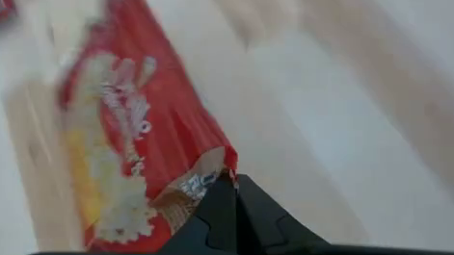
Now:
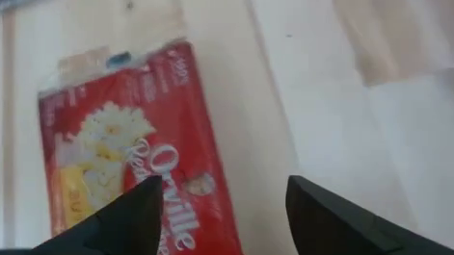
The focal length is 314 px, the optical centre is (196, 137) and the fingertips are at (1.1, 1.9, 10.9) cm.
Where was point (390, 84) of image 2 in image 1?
[263, 41]
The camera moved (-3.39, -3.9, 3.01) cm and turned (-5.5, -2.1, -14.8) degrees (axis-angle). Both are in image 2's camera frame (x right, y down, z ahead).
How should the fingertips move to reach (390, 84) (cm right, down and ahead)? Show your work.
Same point in image 1: (263, 41)
Lens distortion: small
Corrected for the turn = (263, 41) rotated by (5.5, 2.1, 14.8) degrees = (305, 29)
Shift in x = 305 - 390 = -85 px
Pixels from centre = 305 - 196 = 109 px
Depth = (focal length * move right - pixels from centre * move ahead) / shift = (314 * (-3.39) - 109 * 3.01) / (-85) = (-1064.46 - 328.09) / (-85) = -1392.55 / (-85) = 16.4 cm
Right of the camera = (x - centre x) * depth / focal length = (390 - 196) * 16.4 / 314 = 10.1 cm
Down from the camera = (y - centre y) * depth / focal length = (84 - 137) * 16.4 / 314 = -2.8 cm
Offset = (right, down, depth) - fingertips = (10.1, -2.8, 16.4) - (1.1, 1.9, 10.9) = (9.0, -4.7, 5.5) cm
Between the fingers? no
